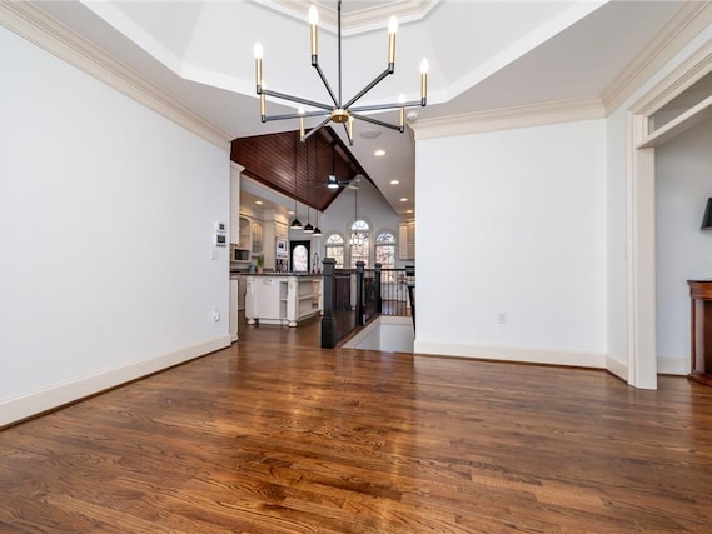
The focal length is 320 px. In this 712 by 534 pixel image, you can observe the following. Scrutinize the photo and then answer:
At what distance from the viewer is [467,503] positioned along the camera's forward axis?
1.37 meters

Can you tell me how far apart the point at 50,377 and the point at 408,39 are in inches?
158

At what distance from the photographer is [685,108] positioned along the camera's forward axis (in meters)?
2.41

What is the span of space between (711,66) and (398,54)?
2.20 metres

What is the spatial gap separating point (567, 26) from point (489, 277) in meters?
2.21

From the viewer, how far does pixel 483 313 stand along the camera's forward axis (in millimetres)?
3600

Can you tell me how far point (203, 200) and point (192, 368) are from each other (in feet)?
6.25

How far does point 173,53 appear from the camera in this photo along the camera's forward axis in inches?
105

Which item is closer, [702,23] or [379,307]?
[702,23]

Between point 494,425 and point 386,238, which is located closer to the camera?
point 494,425

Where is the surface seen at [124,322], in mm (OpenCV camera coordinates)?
(-2058, 489, 2713)

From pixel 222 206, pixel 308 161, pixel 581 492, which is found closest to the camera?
pixel 581 492

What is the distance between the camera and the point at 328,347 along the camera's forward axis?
4050 millimetres

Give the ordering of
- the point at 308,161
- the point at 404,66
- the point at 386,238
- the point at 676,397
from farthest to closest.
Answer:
the point at 386,238, the point at 308,161, the point at 404,66, the point at 676,397

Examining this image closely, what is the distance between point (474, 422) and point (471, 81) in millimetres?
2896

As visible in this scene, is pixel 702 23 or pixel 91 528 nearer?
pixel 91 528

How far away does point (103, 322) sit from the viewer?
8.29 ft

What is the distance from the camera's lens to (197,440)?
181cm

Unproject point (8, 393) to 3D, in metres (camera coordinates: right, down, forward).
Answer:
(-2.23, 0.81, 1.93)

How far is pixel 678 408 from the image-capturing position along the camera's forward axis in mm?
2371

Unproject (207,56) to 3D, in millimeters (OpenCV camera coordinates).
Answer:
(-1360, -1907, 2814)

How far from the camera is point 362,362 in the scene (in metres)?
3.47

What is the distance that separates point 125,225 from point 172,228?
528 mm
